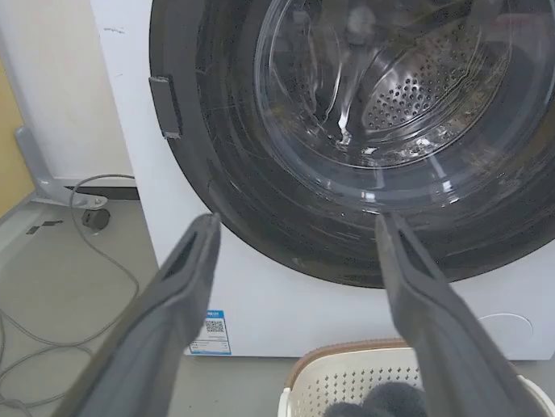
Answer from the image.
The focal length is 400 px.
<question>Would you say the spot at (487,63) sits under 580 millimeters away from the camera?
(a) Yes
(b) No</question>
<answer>a</answer>
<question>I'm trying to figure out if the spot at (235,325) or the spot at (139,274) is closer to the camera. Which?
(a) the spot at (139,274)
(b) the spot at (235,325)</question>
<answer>b</answer>
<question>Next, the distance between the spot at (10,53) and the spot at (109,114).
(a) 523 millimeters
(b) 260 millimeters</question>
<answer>b</answer>
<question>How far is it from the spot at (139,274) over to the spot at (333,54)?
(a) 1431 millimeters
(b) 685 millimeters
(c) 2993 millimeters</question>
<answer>b</answer>
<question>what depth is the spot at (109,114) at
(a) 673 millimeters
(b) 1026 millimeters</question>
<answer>b</answer>
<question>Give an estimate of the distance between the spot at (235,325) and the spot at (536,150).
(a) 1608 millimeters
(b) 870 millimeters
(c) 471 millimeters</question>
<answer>c</answer>
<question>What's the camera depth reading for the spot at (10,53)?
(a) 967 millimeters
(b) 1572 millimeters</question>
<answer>a</answer>
